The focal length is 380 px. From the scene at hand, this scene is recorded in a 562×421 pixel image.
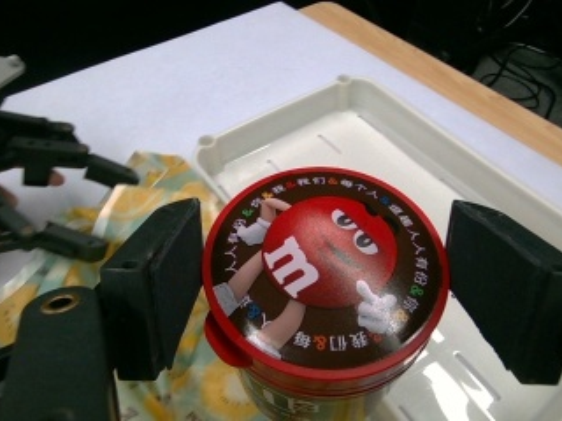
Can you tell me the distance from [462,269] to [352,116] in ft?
1.097

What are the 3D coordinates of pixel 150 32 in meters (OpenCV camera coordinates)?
(-0.239, -0.326, 0.700)

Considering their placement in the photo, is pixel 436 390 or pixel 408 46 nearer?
pixel 436 390

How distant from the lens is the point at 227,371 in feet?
0.801

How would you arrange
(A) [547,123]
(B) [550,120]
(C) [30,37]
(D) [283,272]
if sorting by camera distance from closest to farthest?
(D) [283,272] < (A) [547,123] < (C) [30,37] < (B) [550,120]

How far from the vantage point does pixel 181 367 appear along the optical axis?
24.3 centimetres

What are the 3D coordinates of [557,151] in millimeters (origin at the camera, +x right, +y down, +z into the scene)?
(297, -63, 398)

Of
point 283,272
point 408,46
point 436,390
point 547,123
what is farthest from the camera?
point 408,46

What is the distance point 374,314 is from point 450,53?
176.7 centimetres

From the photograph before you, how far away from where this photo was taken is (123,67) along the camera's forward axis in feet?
1.583

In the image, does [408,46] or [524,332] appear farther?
[408,46]

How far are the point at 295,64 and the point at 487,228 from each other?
434mm

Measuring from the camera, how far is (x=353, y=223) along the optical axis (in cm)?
10.8

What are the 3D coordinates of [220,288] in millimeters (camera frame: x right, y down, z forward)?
(-15, 19, 95)

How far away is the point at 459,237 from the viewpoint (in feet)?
0.323

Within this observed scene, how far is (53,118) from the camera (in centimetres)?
42.5

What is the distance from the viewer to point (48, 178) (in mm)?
298

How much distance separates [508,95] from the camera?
1.518 meters

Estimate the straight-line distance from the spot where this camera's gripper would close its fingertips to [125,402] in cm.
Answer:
19.0

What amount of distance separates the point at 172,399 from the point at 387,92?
0.324 meters

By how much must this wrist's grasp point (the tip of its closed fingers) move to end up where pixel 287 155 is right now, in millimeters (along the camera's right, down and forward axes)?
(-5, -63, 264)

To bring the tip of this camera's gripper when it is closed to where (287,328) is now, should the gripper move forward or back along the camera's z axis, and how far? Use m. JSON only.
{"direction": "back", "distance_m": 0.025}

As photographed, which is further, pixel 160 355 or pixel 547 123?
pixel 547 123

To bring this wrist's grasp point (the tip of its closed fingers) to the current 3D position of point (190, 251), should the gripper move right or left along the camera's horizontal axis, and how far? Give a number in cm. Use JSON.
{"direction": "left", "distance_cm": 3.3}

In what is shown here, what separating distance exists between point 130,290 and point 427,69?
20.45 inches

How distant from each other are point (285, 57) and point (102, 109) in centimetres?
22.9

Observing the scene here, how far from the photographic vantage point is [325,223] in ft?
0.354
